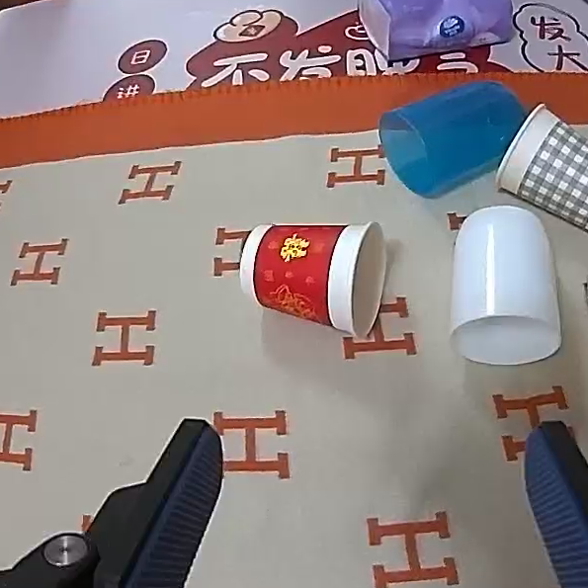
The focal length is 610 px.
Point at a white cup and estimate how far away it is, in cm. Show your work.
Location: (503, 272)
Edges: (505, 206), (505, 364)
Size in the image = 364 - 206 = 158 px
True size ≈ 10.3 cm
Depth = focal length · true size / size in the image = 610 · 10.3 / 158 = 39.8 cm
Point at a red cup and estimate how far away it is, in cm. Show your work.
Location: (305, 272)
Edges: (313, 225), (313, 321)
Size in the image = 321 - 225 = 96 px
True size ≈ 5.9 cm
Depth = focal length · true size / size in the image = 610 · 5.9 / 96 = 37.5 cm
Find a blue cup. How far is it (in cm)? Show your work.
Location: (449, 137)
Edges: (439, 92), (473, 179)
Size in the image = √((473 - 439)² + (179 - 92)²) = 93 px
True size ≈ 7.2 cm
Depth = focal length · true size / size in the image = 610 · 7.2 / 93 = 47.2 cm
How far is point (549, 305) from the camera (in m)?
0.359
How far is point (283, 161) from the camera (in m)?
0.503
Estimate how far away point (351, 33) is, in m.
0.624
